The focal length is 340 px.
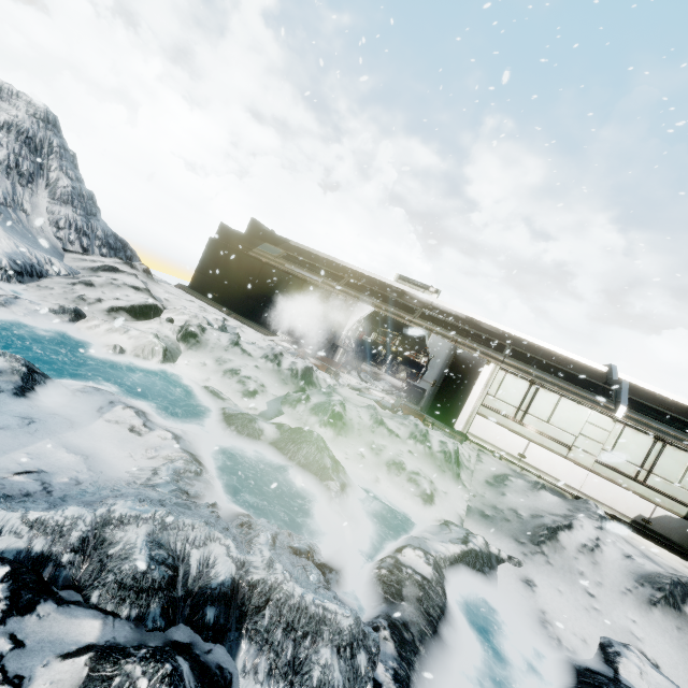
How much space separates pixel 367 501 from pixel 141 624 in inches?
188

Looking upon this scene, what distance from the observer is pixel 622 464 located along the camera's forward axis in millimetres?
10438

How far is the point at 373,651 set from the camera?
3.35m

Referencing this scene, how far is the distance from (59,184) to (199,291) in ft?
21.4

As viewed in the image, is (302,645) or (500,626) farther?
(500,626)

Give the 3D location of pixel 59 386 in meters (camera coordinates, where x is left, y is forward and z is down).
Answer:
(4.74, 5.73, 0.71)

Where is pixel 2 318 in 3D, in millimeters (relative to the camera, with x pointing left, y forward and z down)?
(7364, 7422, -545)

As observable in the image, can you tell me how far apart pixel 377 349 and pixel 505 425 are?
449 inches

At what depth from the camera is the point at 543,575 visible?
6562 millimetres

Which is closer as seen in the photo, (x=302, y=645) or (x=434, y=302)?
(x=302, y=645)

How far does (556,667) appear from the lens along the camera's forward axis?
4.78 meters

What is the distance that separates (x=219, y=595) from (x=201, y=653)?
43cm

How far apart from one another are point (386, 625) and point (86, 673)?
9.58ft

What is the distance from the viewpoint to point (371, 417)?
9367 mm

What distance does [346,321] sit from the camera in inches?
538

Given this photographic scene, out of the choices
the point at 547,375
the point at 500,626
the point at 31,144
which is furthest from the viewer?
the point at 31,144

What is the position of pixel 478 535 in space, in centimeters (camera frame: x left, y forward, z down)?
(-265, 676, 377)

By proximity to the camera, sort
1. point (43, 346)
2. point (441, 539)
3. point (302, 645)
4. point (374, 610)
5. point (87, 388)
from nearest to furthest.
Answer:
point (302, 645), point (374, 610), point (87, 388), point (441, 539), point (43, 346)

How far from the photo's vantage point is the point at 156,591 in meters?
2.88

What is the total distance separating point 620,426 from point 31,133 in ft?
76.2

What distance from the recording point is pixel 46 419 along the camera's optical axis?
4.72 m

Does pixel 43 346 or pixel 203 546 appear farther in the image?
pixel 43 346

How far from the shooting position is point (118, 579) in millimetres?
2803
